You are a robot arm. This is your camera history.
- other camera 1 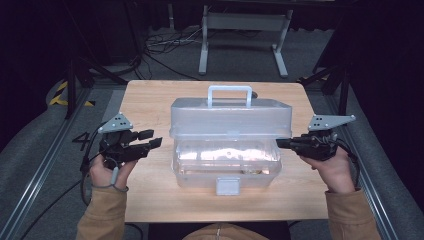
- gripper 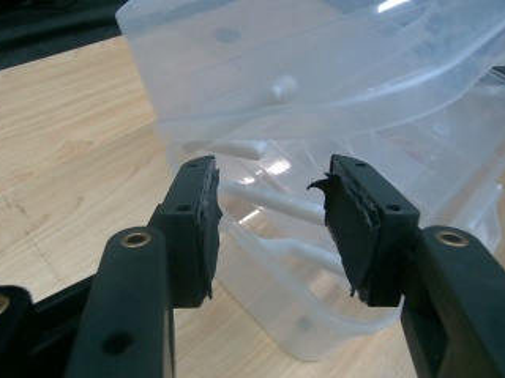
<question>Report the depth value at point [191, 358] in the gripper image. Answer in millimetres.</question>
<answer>Point [191, 358] in the gripper image sits about 253 mm away.</answer>
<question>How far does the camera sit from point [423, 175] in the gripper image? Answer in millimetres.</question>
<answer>That's 391 mm.</answer>
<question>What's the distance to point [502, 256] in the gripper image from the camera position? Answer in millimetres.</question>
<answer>Looks like 352 mm.</answer>
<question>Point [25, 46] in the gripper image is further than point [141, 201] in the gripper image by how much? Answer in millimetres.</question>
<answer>1216 mm behind.</answer>
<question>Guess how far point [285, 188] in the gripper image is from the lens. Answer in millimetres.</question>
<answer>I'd say 364 mm.</answer>
